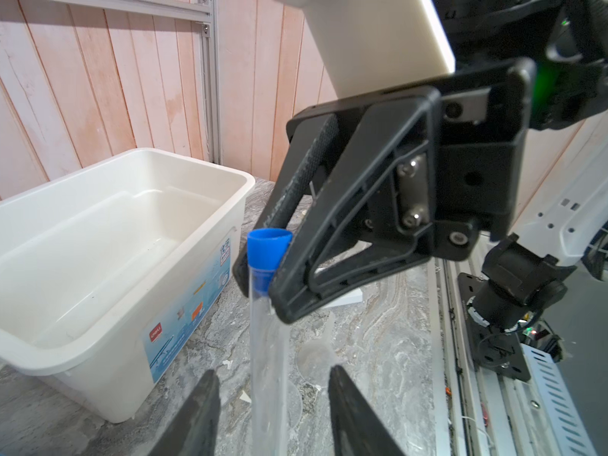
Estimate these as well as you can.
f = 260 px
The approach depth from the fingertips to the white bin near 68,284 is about 247 millimetres.
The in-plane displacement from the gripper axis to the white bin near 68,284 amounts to 295 millimetres left and 140 millimetres down.
